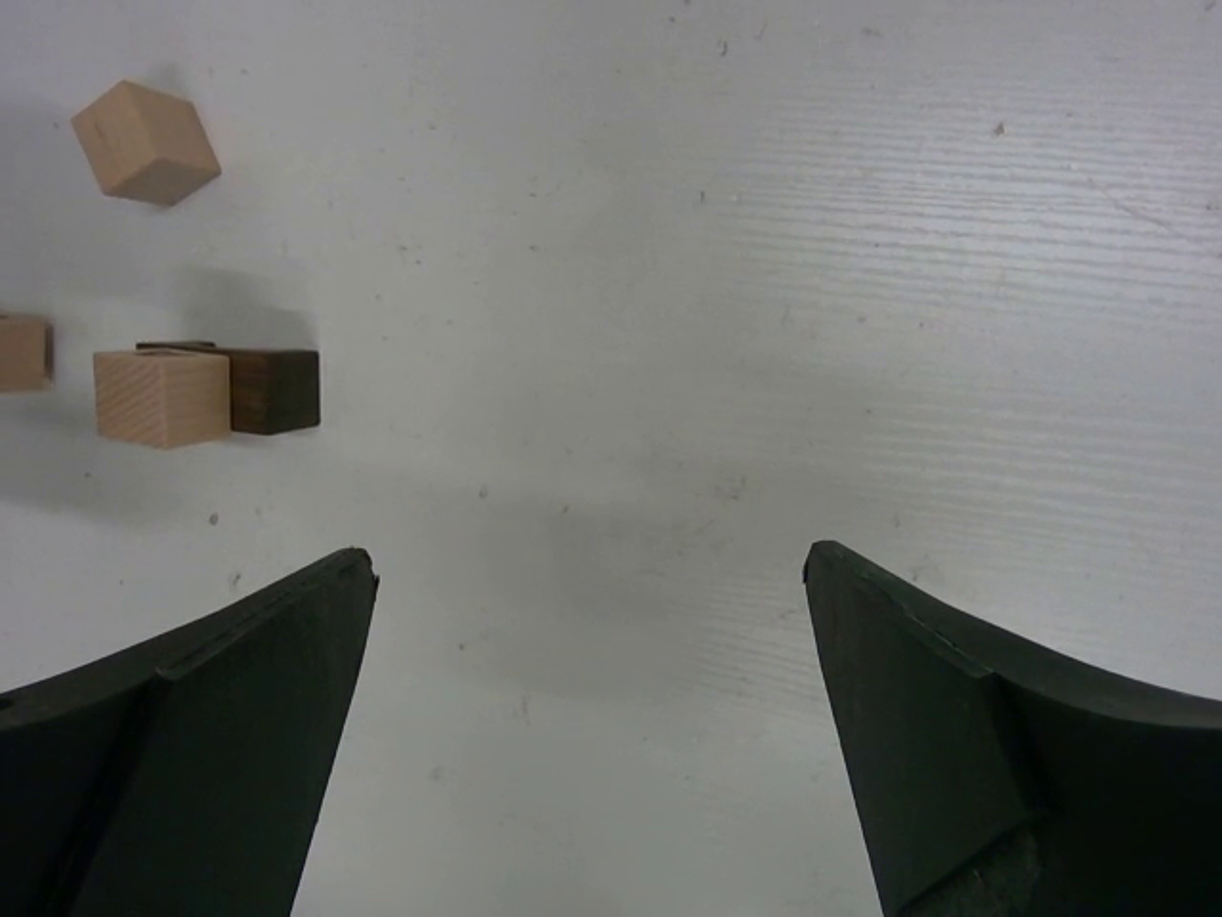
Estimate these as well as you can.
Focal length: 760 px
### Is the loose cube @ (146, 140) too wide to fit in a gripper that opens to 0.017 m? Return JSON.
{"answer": true}

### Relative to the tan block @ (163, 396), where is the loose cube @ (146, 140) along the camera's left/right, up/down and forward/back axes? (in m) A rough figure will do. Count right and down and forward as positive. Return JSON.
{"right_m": -0.02, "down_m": -0.09, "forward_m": 0.02}

